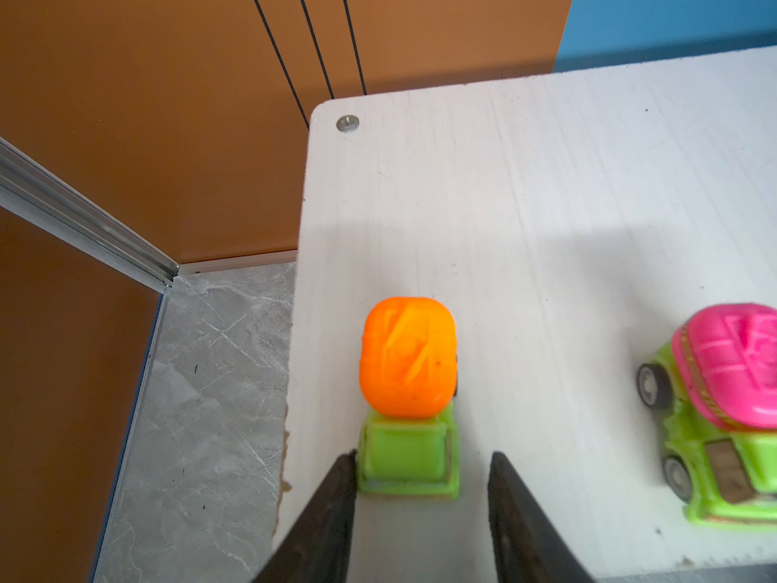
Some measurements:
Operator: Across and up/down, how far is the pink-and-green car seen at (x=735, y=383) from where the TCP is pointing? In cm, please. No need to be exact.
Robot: Right by 8 cm, then up by 3 cm
